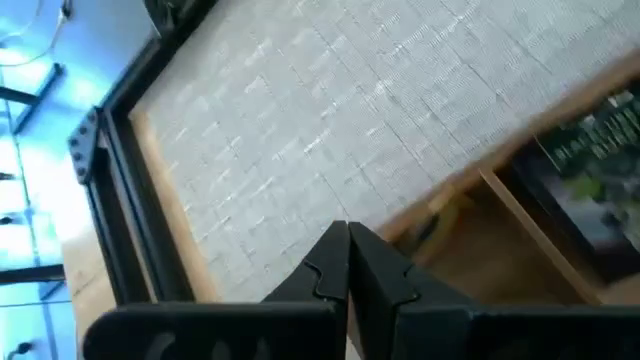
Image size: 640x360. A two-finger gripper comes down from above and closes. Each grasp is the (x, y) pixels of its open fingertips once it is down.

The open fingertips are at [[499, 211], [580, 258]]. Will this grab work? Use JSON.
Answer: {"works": false, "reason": "too_narrow"}

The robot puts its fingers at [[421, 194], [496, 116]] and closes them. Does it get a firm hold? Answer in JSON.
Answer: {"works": false, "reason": "misses"}

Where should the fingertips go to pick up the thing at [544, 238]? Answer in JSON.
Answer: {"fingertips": [[505, 242], [559, 210]]}

